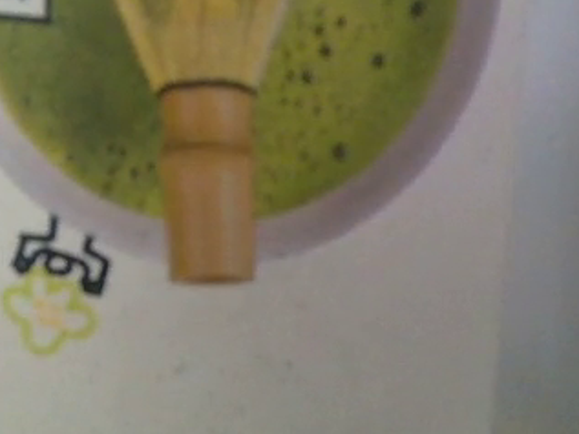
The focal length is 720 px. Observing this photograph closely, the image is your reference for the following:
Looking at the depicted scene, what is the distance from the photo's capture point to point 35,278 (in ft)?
0.152

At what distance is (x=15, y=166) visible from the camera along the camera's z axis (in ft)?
0.151

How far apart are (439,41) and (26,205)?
0.096ft

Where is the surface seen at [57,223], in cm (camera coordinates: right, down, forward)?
(-1.5, 0.0, 4.6)

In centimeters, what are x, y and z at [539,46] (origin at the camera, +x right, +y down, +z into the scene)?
(1.6, -1.1, 4.8)

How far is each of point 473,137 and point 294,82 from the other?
1.2cm

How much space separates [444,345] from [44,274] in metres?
0.028

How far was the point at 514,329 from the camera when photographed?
2.02 inches

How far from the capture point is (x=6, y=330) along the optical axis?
0.153ft

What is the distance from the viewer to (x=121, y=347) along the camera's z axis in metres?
0.048

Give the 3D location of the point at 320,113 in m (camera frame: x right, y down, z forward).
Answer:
(0.002, -0.007, 0.048)

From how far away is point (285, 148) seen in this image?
48mm

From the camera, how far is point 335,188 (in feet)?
0.160

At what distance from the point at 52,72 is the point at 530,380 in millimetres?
39

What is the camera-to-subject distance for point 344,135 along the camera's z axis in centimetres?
4.8

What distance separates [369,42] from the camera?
0.048 m
